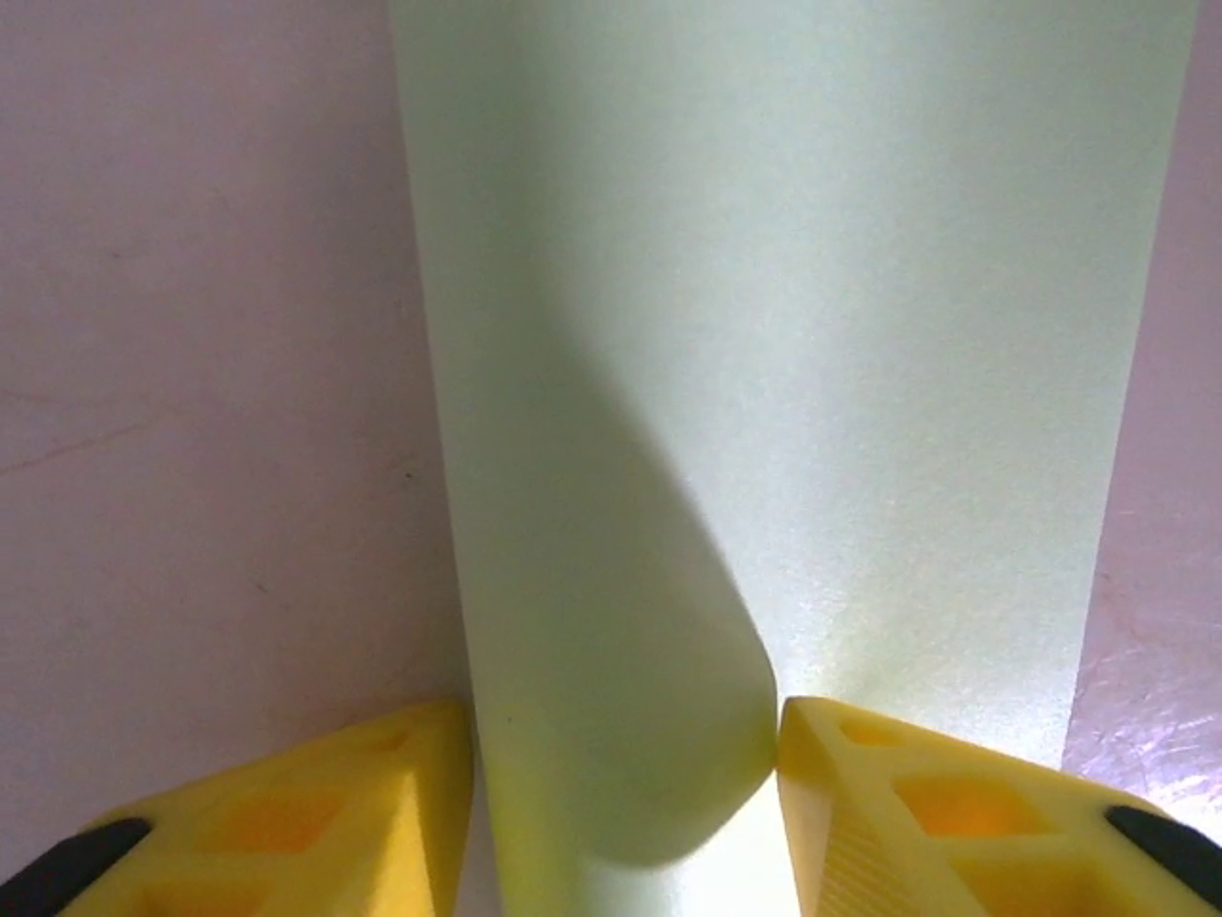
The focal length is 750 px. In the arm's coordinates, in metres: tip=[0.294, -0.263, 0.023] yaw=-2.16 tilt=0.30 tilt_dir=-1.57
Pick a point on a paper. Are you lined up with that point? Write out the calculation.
Paper: at (787, 272)
Where the gripper would land: (624, 737)
Gap right in the picture ≈ 0.018 m
Gap up in the picture ≈ 0.055 m
Picture right, in the arm's axes = (cos(yaw), sin(yaw)) = (cos(-2.16), sin(-2.16)) = (-0.556, -0.831)
Picture up, in the arm's axes = (-sin(yaw), cos(yaw)) = (0.831, -0.556)
Move = gap right * picture right + gap up * picture up = 0.018 * (-0.556, -0.831) + 0.055 * (0.831, -0.556) = (0.036, -0.046) m
Target = tip + move = (0.294, -0.263) + (0.036, -0.046) = (0.330, -0.309) m
Length of the move = sqrt(0.036^2 + (-0.046)^2) = 0.058 m
Lined up (within 0.02 m)? 0.058 >= 0.02, so no
